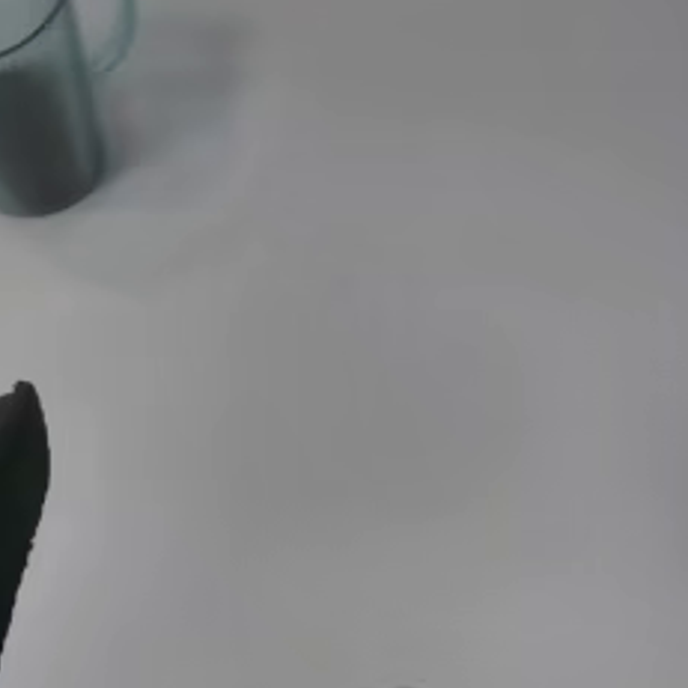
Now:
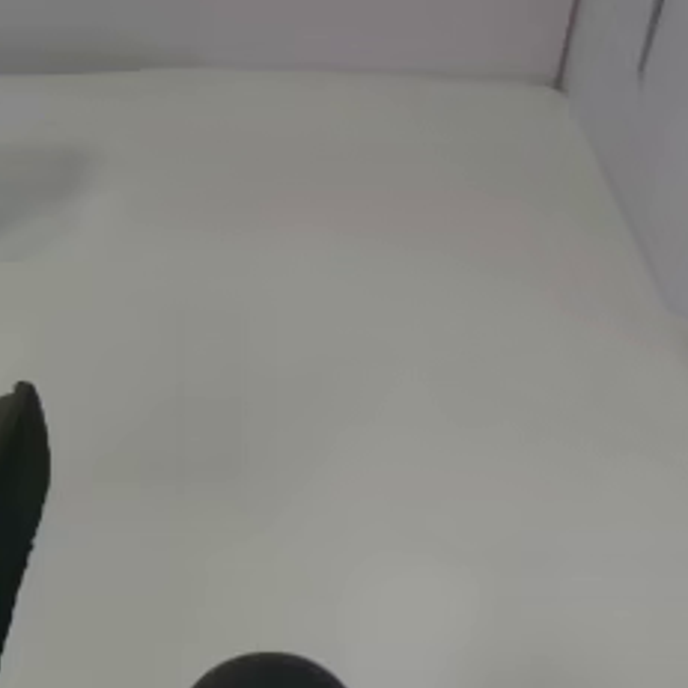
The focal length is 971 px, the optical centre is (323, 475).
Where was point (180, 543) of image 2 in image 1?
[335, 568]
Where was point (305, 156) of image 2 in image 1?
[476, 24]
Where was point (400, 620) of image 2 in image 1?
[520, 662]
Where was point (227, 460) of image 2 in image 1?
[379, 472]
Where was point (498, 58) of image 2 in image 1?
out of view
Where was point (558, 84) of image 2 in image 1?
out of view
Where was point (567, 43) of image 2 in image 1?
out of view
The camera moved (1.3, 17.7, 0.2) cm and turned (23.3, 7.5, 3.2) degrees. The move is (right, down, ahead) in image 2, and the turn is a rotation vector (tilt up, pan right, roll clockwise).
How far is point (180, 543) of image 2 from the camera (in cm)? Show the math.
Same point in image 1: (335, 568)
Lens distortion: small
Without the rotation = (335, 568) rotated by (-23.3, -7.5, -3.2) degrees = (217, 1014)
Disparity in y = 1014 − 543 = 471 px
Pixels from centre = 1014 − 475 = 539 px
Depth = (focal length × move down − pixels from centre × move ahead) ÷ disparity = (971 × 17.7 − 539 × 0.2) ÷ 471 = (17186.7 − 107.8) ÷ 471 = 17078.9 ÷ 471 = 36.3 cm
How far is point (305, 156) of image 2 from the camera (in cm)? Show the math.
Same point in image 1: (476, 24)
Lens distortion: small
Without the rotation = (476, 24) rotated by (-23.3, -7.5, -3.2) degrees = (326, 447)
Disparity in y = 447 − 156 = 291 px
Pixels from centre = 447 − 475 = -28 px
Depth = (focal length × move down − pixels from centre × move ahead) ÷ disparity = (971 × 17.7 − (-28) × 0.2) ÷ 291 = (17186.7 − (-5.6)) ÷ 291 = 17192.3 ÷ 291 = 59.1 cm
